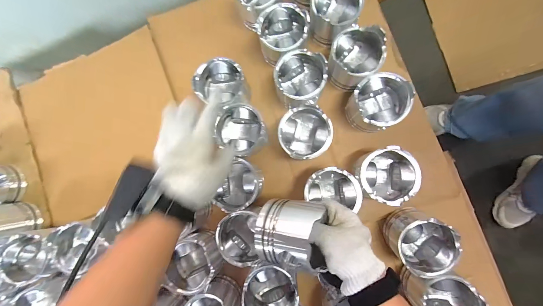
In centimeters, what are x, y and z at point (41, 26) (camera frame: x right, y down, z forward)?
(-152.6, -83.7, 156.7)

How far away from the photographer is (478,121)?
2.419 ft

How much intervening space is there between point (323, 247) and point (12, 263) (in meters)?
0.575

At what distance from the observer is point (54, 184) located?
535mm

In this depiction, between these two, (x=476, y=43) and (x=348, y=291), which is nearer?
(x=348, y=291)

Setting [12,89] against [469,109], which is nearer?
[12,89]

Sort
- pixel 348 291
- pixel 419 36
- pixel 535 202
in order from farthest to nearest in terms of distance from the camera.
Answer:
pixel 419 36 > pixel 535 202 > pixel 348 291

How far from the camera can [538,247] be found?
2.471 ft

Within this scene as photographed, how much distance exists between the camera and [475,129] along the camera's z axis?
29.91 inches

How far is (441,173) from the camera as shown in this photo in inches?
17.99

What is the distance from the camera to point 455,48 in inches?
35.38

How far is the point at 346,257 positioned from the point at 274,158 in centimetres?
23.8

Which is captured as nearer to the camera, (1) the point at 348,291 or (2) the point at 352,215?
(1) the point at 348,291

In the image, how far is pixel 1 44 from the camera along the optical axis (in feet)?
4.773

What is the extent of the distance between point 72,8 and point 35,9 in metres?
0.206

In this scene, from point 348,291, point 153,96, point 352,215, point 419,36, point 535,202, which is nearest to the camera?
point 348,291

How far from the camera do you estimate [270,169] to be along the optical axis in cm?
48.5

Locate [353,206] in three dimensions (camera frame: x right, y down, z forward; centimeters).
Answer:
(13.8, 9.0, 39.6)

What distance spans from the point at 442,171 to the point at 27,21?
229.1 centimetres

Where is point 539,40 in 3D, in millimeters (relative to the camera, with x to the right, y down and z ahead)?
(911, -384, 804)

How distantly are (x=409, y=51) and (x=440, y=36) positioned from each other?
110mm

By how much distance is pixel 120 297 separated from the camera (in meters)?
0.211

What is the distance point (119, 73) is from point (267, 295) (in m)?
0.630
